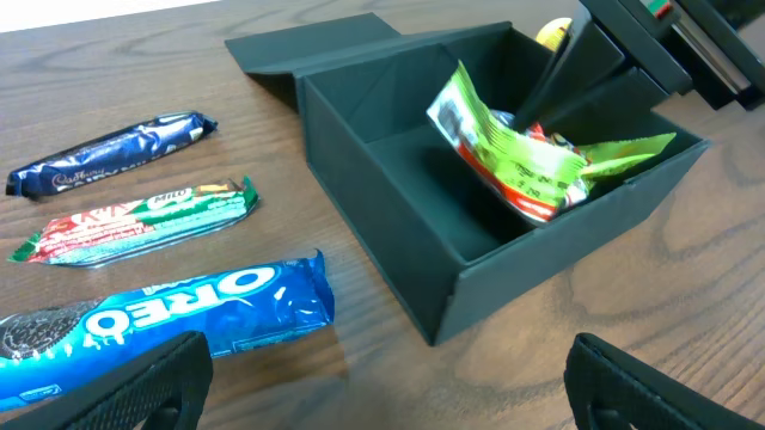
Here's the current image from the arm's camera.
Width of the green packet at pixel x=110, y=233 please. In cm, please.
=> 3.4 cm.
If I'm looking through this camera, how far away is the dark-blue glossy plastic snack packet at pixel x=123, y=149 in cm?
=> 28.9 cm.
